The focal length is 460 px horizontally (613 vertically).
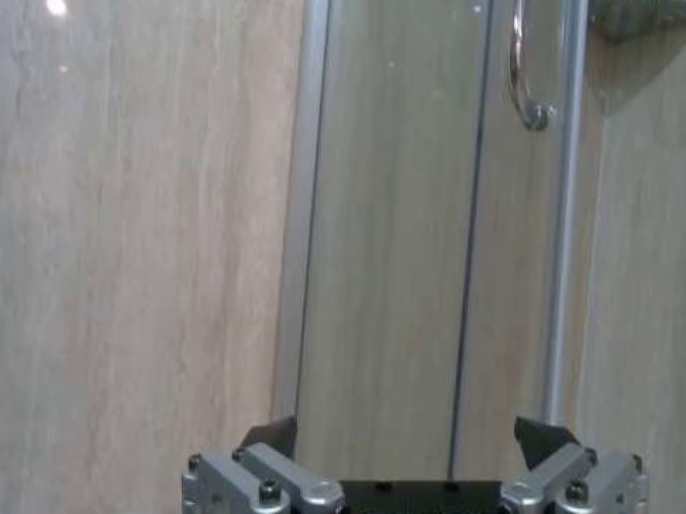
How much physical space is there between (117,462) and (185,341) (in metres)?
0.154

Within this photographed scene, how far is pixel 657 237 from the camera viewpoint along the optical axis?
3.454ft

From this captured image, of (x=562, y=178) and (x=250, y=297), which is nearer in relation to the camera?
(x=562, y=178)

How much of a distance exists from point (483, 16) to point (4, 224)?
596 millimetres

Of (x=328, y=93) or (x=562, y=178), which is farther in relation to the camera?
(x=328, y=93)

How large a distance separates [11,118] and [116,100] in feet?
0.380

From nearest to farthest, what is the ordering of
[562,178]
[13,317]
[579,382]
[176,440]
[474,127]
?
[562,178] → [474,127] → [13,317] → [176,440] → [579,382]

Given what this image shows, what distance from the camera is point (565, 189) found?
1.306ft

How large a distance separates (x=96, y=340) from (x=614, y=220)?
1170mm

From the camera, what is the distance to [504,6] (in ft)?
1.421

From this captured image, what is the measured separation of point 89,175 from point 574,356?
1.099 m

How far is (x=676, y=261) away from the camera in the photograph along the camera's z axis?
3.305 feet

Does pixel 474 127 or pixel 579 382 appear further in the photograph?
pixel 579 382

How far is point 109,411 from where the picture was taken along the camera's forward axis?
2.176ft

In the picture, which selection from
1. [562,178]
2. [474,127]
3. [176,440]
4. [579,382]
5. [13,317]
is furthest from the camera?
[579,382]

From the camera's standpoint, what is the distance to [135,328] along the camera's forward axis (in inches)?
26.60

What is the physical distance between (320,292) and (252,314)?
0.117 meters

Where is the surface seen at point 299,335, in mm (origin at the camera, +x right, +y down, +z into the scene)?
(-69, 95, 749)

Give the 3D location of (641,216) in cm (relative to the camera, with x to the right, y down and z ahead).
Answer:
(74.8, -7.8, 108.8)

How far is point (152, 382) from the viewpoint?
2.257ft

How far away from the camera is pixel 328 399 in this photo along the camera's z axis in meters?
0.657

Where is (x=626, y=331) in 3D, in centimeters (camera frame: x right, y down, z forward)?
(71.4, 14.0, 109.2)

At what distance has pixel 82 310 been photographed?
2.112 ft
